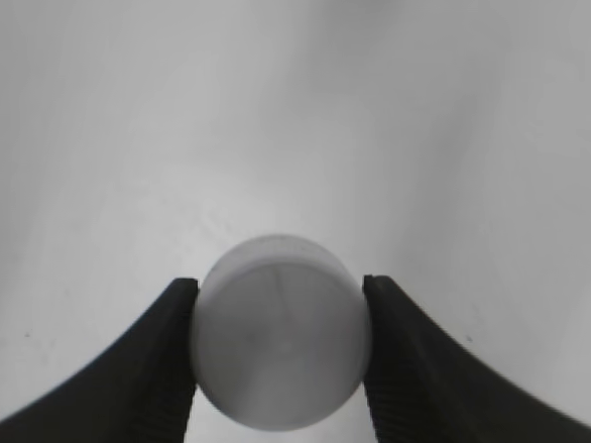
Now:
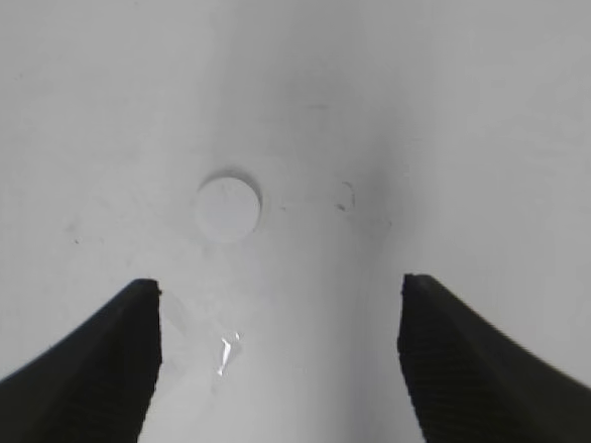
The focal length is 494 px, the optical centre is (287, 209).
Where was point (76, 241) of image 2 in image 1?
hidden
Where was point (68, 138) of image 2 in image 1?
[206, 212]
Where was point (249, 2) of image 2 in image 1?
[416, 120]
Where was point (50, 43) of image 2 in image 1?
[209, 118]
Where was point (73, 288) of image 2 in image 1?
hidden
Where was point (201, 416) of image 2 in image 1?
out of view
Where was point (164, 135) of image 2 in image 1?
[298, 229]
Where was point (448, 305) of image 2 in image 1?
on the gripper
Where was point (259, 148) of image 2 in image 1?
[386, 262]
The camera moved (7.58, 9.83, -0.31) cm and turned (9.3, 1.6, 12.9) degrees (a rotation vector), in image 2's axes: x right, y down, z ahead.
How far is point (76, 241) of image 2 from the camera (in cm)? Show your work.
Match in image 1: hidden, so can't triangulate
Depth by eye ≈ 28.3 cm
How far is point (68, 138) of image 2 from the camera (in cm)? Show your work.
Match in image 1: (206, 212)
Lens distortion: small
Corrected for the turn = (206, 212) rotated by (-9.3, -1.6, -12.9) degrees = (202, 313)
Parallax in y = 313 − 138 = 175 px
Pixels from centre = 313 − 209 = 104 px
Depth = (focal length × move down − pixels from centre × move ahead) / parallax = (494 × 9.83 − 104 × (-0.31)) / 175 = (4856.02 − (-32.24)) / 175 = 4888.26 / 175 = 27.9 cm
